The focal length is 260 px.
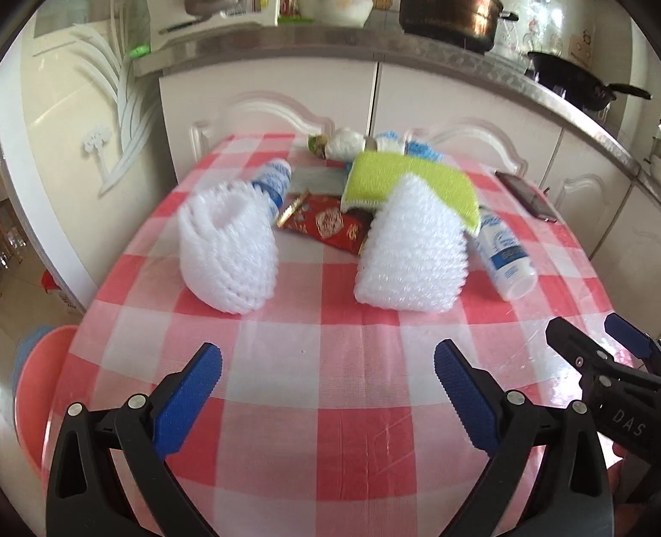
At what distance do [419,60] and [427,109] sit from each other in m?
0.095

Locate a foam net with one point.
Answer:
[227,253]

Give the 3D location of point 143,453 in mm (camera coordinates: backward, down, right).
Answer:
(-41, 47, -47)

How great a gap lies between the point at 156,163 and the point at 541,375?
2.531ft

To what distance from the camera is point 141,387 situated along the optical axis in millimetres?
130

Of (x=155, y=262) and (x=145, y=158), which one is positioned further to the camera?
(x=145, y=158)

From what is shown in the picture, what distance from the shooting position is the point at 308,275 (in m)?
0.205

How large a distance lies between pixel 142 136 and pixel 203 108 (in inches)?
7.07

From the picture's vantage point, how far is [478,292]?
0.202 meters

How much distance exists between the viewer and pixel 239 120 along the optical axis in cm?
40.0

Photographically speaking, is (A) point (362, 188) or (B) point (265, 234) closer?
(B) point (265, 234)

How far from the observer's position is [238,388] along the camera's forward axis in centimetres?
14.2

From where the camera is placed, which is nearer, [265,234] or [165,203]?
[265,234]

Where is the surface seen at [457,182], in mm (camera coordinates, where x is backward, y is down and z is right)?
(-227, -85, 125)

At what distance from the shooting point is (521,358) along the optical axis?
0.158m

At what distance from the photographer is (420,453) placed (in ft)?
0.389

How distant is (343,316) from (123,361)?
0.563 ft

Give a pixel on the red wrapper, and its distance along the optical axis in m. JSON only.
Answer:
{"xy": [329, 221], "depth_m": 0.229}

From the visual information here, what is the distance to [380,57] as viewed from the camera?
12.06 inches
